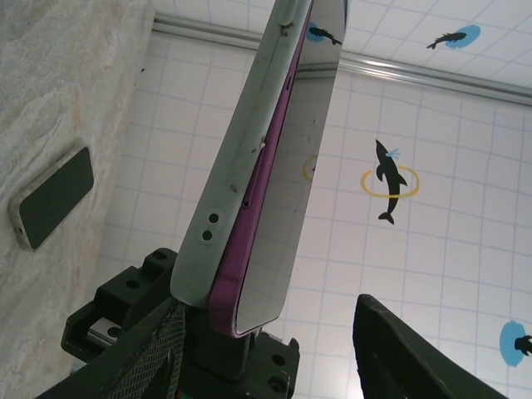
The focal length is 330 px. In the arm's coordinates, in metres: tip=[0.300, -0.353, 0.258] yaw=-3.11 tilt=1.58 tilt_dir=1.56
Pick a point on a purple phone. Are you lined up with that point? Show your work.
Purple phone: at (226, 290)
Spot straight below the gripper: (224, 307)
Error right in the picture ≈ 0.010 m
Error up in the picture ≈ 0.004 m
Picture right, in the arm's axes = (cos(yaw), sin(yaw)) = (cos(-3.11), sin(-3.11)) = (-1.000, -0.032)
Picture up, in the arm's axes = (-sin(yaw), cos(yaw)) = (0.032, -1.000)
Move = error right × picture right + error up × picture up = 0.010 × (-1.000, -0.032) + 0.004 × (0.032, -1.000) = (-0.010, -0.004) m
Goal = tip + move = (0.300, -0.353) + (-0.010, -0.004) = (0.290, -0.357) m
Distance to move = √((-0.010)² + (-0.004)²) = 0.011 m
Lined up (within 0.02 m)? 0.011 < 0.02, so yes
